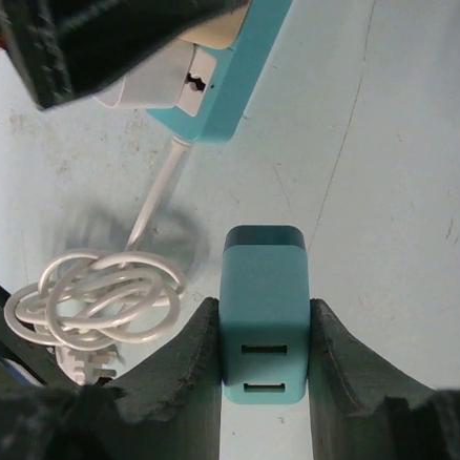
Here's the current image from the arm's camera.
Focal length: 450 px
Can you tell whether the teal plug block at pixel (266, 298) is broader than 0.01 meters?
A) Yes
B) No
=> A
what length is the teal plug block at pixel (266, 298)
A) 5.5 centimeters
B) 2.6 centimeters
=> A
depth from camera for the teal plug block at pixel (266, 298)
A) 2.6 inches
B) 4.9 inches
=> B
